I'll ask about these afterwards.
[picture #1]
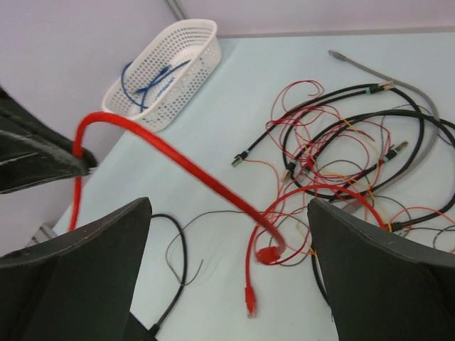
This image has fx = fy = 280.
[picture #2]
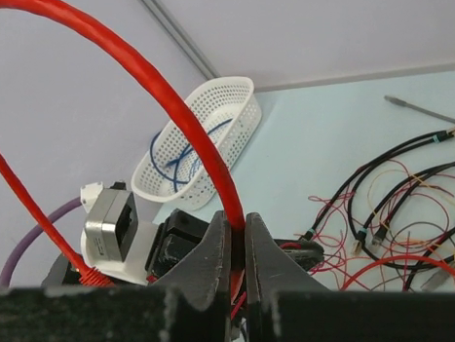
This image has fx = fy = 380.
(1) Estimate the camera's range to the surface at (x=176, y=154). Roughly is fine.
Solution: Roughly 990 millimeters.
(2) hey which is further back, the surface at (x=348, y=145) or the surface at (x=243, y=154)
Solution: The surface at (x=243, y=154) is farther.
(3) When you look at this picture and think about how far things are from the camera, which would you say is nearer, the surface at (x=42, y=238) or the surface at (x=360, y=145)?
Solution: The nearer one is the surface at (x=360, y=145).
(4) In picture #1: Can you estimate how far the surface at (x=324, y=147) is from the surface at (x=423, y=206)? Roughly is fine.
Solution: I get 167 millimeters.
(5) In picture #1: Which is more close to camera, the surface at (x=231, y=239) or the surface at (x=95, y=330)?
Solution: The surface at (x=95, y=330), it seems.
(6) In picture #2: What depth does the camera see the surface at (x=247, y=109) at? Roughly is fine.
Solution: 847 millimeters, roughly.
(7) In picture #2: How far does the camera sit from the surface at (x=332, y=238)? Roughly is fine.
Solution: That's 598 millimeters.
